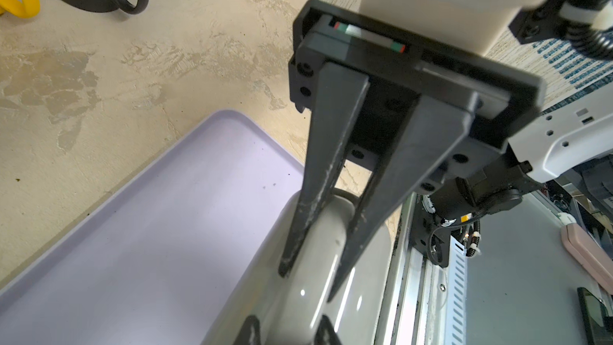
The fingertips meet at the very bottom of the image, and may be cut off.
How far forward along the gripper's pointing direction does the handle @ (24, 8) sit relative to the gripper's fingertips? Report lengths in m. 0.228 m
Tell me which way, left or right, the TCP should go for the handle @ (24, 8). left
